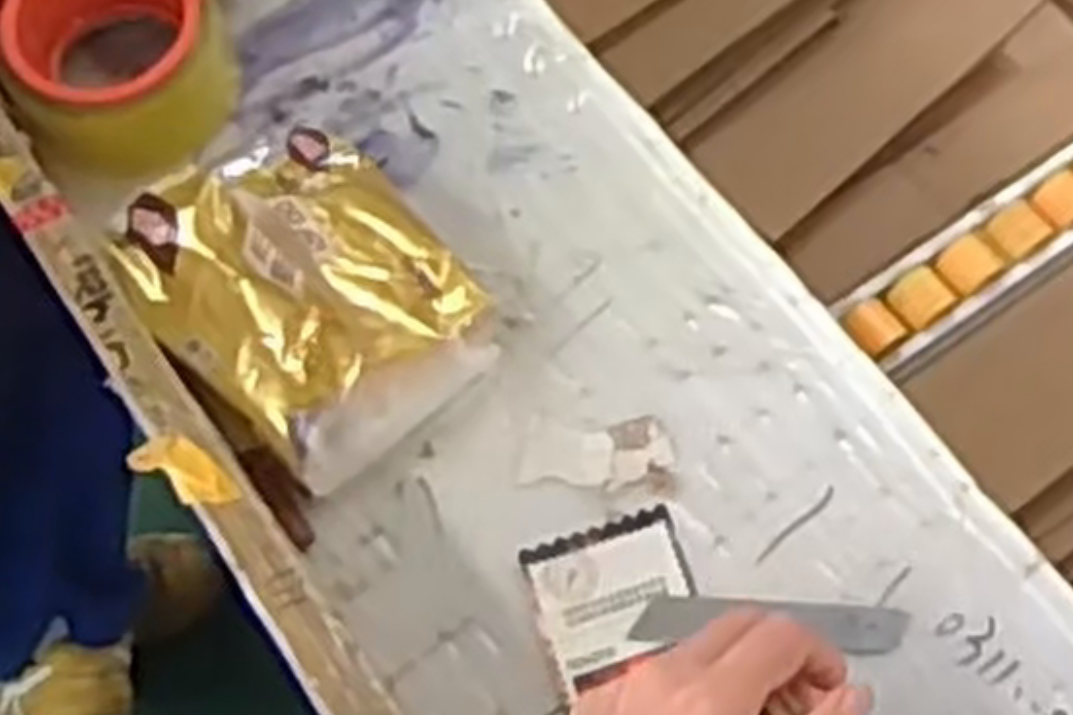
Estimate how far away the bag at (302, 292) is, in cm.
61.4
